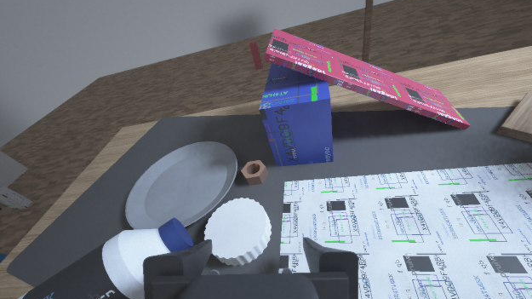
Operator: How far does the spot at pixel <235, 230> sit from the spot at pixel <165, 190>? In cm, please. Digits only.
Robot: 13.2
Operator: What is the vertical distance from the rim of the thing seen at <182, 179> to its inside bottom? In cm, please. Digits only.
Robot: 0.9
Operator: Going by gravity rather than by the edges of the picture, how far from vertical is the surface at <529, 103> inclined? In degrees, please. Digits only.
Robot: 90
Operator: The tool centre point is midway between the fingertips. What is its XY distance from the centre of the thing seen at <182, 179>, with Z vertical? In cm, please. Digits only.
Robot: 14.9
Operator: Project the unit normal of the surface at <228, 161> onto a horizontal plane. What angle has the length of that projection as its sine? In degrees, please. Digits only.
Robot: 28
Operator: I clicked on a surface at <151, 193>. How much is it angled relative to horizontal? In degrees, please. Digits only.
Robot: 1
